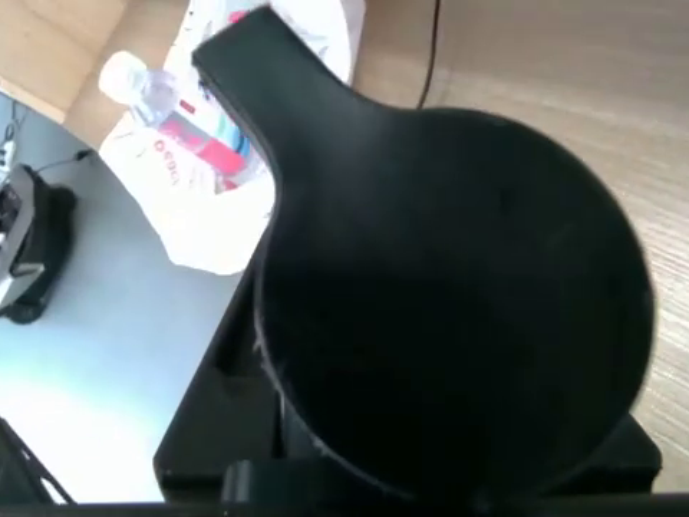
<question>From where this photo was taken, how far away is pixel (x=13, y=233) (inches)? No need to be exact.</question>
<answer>Looks like 74 in.</answer>
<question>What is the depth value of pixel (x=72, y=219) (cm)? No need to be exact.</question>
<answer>About 212 cm.</answer>
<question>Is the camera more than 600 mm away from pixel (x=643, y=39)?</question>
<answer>nope</answer>
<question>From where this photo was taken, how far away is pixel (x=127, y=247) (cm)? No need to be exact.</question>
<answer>It's 185 cm away.</answer>
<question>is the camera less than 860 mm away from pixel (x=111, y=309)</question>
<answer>nope</answer>
